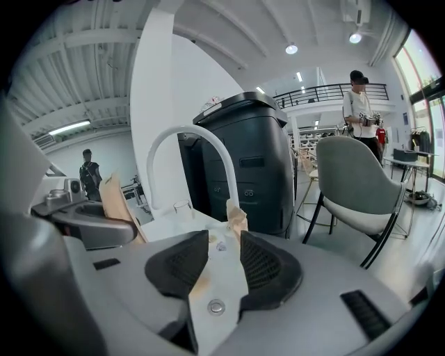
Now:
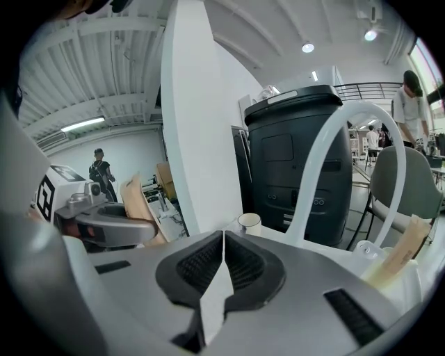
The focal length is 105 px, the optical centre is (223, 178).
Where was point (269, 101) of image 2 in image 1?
[204, 113]
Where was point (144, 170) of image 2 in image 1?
[129, 170]
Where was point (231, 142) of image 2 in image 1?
[177, 148]
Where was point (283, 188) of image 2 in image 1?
[224, 183]
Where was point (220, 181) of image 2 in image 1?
[167, 177]
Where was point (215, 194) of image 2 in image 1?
[164, 186]
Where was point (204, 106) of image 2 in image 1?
[154, 124]
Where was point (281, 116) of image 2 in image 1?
[218, 124]
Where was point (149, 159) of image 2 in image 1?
[133, 159]
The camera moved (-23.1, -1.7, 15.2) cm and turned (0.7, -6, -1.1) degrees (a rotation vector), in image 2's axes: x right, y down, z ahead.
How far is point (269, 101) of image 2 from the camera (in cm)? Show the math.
Same point in image 1: (204, 113)
Lens distortion: too large to triangulate
Depth by eye ~ 36.8 cm
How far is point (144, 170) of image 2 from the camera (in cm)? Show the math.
Same point in image 1: (129, 170)
Lens distortion: too large to triangulate
Depth by eye ~ 272.6 cm
